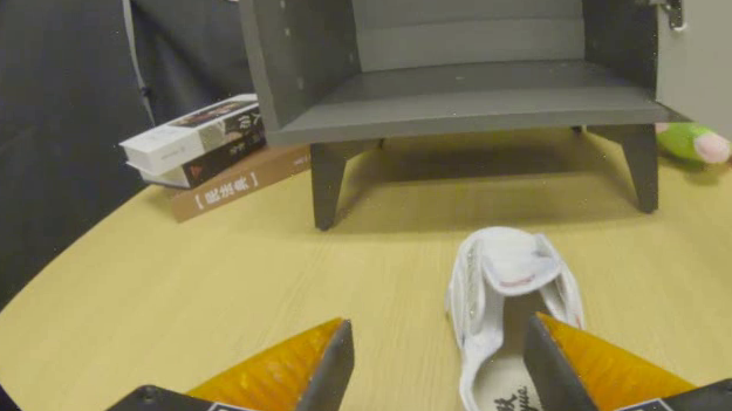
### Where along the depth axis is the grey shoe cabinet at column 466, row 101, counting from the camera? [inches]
13.4 in

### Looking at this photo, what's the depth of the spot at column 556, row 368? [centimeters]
10.4 cm

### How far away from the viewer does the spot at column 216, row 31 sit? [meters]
0.763 m

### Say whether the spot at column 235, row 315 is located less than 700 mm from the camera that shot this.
yes

